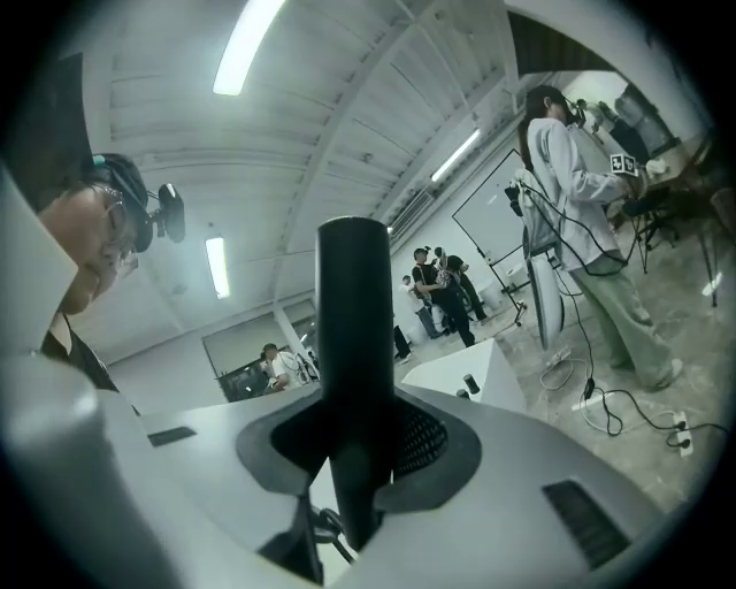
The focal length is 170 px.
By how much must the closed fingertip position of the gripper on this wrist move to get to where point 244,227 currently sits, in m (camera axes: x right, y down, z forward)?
(-1.396, -0.862, 1.600)

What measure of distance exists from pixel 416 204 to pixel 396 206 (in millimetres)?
437

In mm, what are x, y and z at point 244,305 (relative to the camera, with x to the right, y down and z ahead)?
(-2283, 167, 2908)

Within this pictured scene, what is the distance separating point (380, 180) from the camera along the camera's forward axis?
2.363 metres

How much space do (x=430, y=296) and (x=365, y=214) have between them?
6.238ft

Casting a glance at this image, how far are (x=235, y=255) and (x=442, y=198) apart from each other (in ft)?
12.700

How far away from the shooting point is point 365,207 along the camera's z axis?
110.64 inches

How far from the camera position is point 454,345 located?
2.780m

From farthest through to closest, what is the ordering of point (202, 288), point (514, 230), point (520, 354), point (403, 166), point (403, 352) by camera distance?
point (403, 352)
point (403, 166)
point (202, 288)
point (514, 230)
point (520, 354)

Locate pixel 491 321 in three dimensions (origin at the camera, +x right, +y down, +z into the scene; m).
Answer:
(2.015, 0.397, 2.399)

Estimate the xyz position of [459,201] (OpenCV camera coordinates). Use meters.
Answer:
(2.022, -2.033, 3.191)

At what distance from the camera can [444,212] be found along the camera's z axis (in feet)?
11.380

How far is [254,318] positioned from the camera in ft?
10.259

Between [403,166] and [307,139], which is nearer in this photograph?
[307,139]

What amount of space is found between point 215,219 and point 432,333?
168.32 inches

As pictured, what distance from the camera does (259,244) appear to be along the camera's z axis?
2.088 m

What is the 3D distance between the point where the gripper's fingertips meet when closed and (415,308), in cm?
403.9

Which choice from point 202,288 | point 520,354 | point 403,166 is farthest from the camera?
point 403,166

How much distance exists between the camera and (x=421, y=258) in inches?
93.51

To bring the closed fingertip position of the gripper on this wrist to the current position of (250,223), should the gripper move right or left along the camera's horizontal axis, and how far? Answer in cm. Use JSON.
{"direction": "left", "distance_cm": 133.5}

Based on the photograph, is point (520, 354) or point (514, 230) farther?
point (514, 230)

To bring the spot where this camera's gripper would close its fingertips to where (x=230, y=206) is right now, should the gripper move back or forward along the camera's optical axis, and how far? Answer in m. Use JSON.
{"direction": "forward", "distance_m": 1.276}

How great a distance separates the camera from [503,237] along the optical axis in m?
1.686

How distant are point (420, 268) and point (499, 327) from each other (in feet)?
4.619

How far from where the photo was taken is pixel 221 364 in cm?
241.9

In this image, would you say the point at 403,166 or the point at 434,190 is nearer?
the point at 403,166

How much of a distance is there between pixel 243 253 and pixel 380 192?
2.298 m
